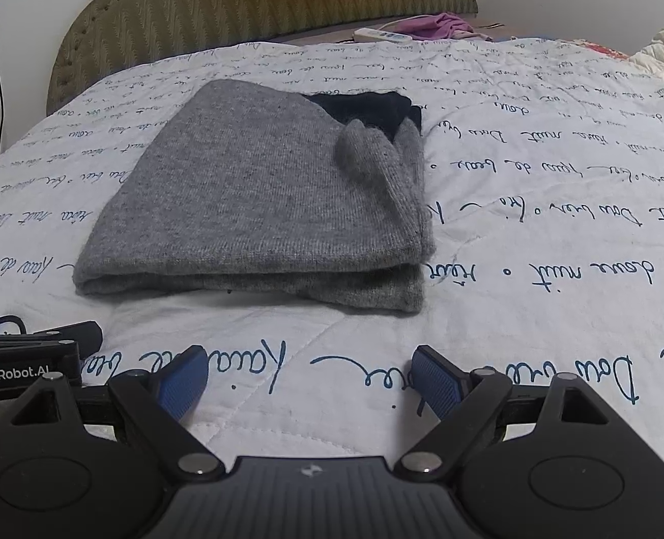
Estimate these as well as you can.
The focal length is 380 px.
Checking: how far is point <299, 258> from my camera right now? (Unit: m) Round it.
0.17 m.
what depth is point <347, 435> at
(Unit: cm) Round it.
14 cm.
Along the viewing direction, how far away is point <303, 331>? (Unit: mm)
177 mm.
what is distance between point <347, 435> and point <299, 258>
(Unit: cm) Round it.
8 cm.
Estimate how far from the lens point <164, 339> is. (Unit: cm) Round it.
18 cm.
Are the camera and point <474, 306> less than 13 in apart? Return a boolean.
True
